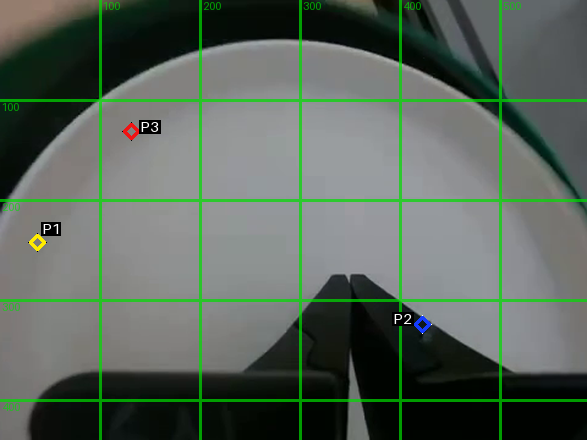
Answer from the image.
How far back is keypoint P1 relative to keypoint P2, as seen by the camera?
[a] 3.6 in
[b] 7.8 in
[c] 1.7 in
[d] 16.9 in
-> c
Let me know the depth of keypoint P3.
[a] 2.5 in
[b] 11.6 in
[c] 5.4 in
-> c
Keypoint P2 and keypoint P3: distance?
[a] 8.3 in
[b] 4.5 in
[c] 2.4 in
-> b
